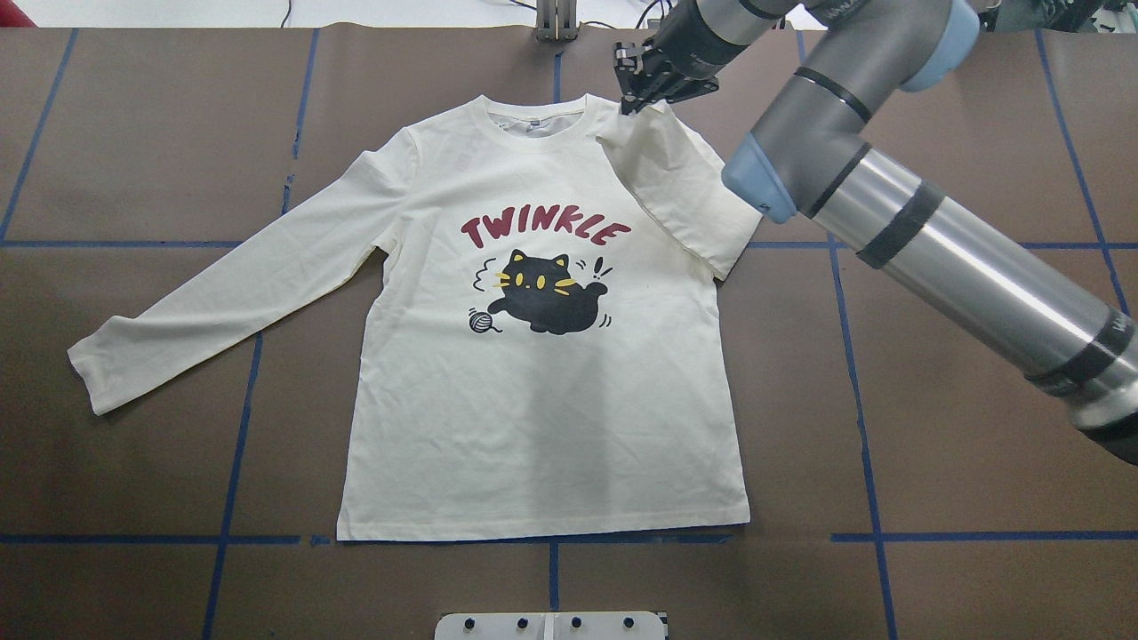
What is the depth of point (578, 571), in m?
0.74
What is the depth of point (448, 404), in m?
0.81
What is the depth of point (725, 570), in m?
0.75
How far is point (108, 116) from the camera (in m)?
0.97
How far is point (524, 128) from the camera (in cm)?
96.4
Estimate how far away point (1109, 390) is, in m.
0.45
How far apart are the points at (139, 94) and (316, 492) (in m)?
0.71
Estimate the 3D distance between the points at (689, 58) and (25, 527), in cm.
93.0
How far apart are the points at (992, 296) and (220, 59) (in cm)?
112.5
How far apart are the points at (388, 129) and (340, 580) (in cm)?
64.9
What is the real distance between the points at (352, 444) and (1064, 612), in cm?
88.5
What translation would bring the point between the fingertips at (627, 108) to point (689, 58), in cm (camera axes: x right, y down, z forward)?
4.4, 0.4, -14.8
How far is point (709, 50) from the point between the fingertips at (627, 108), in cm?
17.5
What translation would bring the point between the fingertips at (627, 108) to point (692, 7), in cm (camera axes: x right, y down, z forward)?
4.1, -2.7, -18.0
